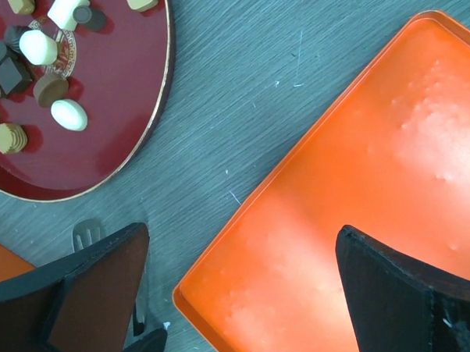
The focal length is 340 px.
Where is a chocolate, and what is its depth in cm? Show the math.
Pixel: (51, 87)
Edges: (35, 98), (64, 79)
Size in pixels = sqrt((64 - 35)^2 + (98 - 79)^2) = 35 px
Physical size ≈ 3.3 cm
Depth = focal length * physical size / size in pixels = 340 * 3.3 / 35 = 32.1 cm
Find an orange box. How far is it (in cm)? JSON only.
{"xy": [435, 161], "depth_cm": 25.5}
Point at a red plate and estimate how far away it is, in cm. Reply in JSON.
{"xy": [115, 62], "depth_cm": 31.7}
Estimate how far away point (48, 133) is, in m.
0.35
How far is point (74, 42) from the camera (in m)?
0.33
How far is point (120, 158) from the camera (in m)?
0.33
